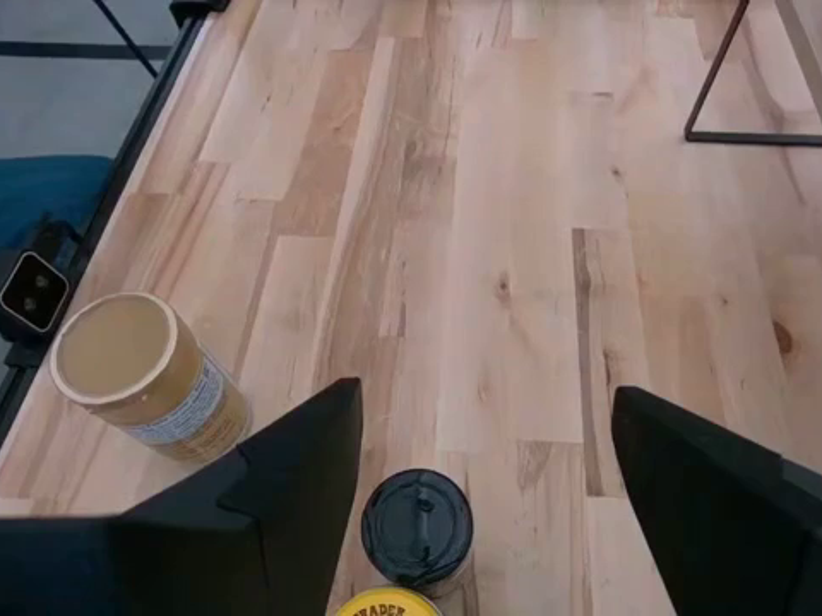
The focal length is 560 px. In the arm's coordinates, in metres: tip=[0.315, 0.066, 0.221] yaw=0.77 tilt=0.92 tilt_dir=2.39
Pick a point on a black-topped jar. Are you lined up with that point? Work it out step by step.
Black-topped jar: at (415, 521)
Where the gripper would land, going straight down: (482, 568)
Offset right in the image: about -0.027 m
Offset up in the image: about 0.004 m
Image right, in the arm's axes = (cos(yaw), sin(yaw)) = (cos(0.77), sin(0.77)) = (0.718, 0.696)
Image up, in the arm's axes = (-sin(yaw), cos(yaw)) = (-0.696, 0.718)
Move = offset right * image right + offset up * image up = -0.027 * (0.718, 0.696) + 0.004 * (-0.696, 0.718) = (-0.022, -0.016) m
Target = tip + move = (0.315, 0.066) + (-0.022, -0.016) = (0.293, 0.050) m
Length of the move = sqrt((-0.022)^2 + (-0.016)^2) = 0.027 m
Lined up (within 0.02 m)? 0.027 >= 0.02, so no
